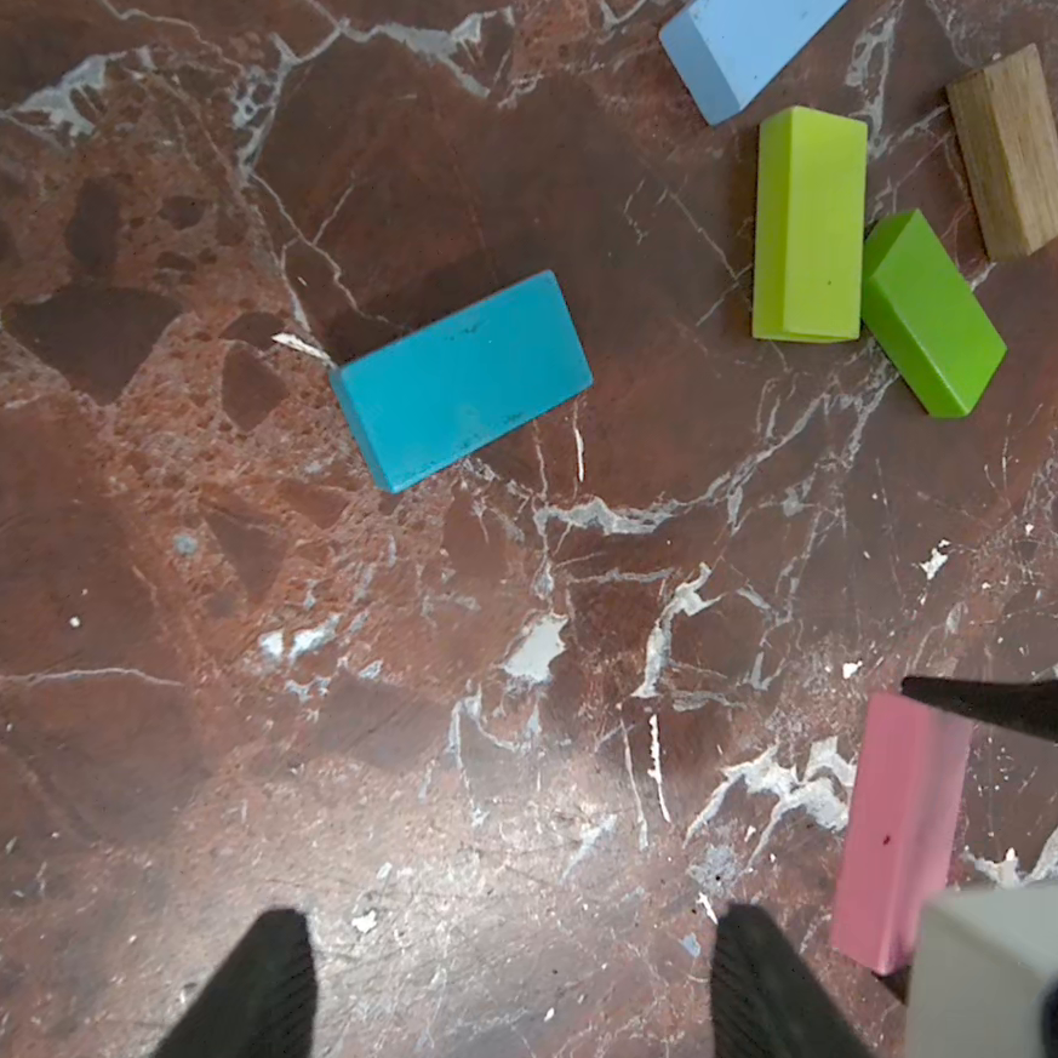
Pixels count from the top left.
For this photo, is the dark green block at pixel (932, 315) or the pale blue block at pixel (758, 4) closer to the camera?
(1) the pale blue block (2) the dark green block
(1) the pale blue block
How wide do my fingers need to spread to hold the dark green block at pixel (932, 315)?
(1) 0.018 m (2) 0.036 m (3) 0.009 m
(2) 0.036 m
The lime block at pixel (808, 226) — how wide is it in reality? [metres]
0.034 m
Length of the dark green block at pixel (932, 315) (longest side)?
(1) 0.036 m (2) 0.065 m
(2) 0.065 m
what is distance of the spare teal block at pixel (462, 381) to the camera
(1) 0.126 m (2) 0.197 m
(2) 0.197 m
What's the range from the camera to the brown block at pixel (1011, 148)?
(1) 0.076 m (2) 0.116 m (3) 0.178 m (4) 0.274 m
(4) 0.274 m
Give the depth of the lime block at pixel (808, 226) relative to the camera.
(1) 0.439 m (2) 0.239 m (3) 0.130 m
(2) 0.239 m
